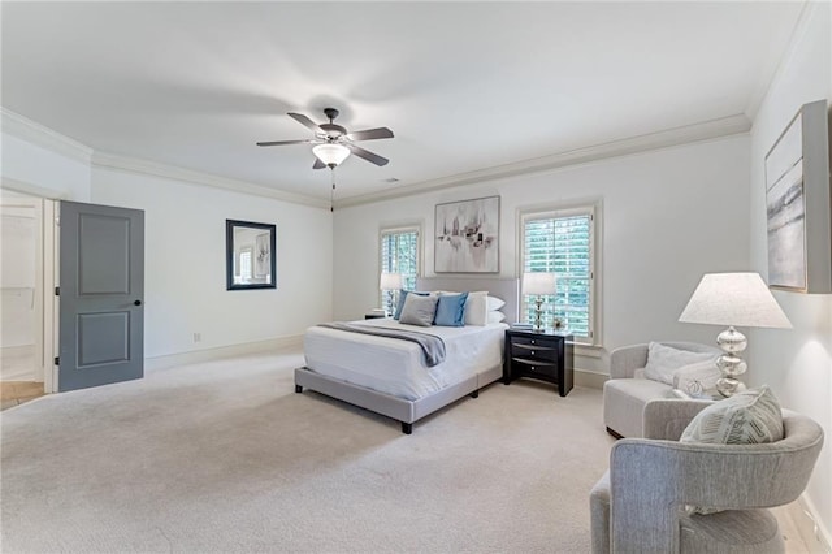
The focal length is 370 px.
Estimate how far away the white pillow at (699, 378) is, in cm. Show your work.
Opposite edges: (673, 377), (720, 377)
Actual span ≈ 30.5 cm
Span in pixels = 720 − 673 = 47 px
Depth = focal length × actual span ÷ span in pixels = 370 × 30.5 ÷ 47 = 240.1 cm
